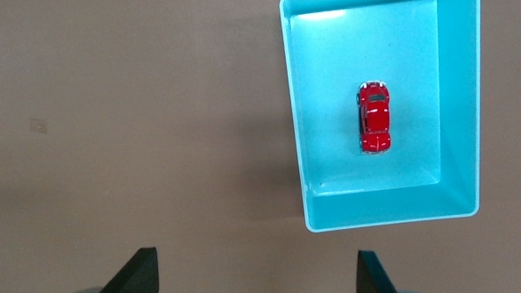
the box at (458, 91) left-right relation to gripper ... right
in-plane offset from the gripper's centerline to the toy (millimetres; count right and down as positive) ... [151, -46]
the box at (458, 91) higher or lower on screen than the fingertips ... higher
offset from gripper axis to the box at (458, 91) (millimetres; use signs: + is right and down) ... [258, -85]
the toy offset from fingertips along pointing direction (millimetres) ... 346
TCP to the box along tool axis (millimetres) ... 315
